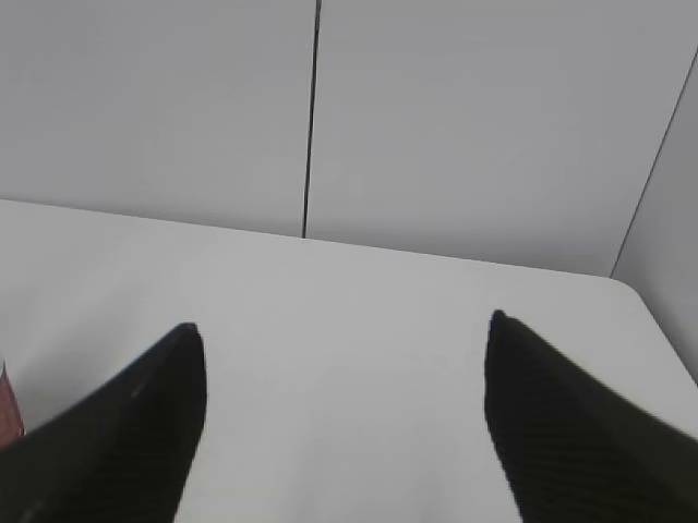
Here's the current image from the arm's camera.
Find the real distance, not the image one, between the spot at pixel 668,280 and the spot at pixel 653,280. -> 0.025 metres
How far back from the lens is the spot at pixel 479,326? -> 0.515 metres
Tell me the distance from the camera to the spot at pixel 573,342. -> 0.505 metres
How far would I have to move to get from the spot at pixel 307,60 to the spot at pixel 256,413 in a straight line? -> 0.344 metres
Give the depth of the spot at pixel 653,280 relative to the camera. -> 0.597 metres
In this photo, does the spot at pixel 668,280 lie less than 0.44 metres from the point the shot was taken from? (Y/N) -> N
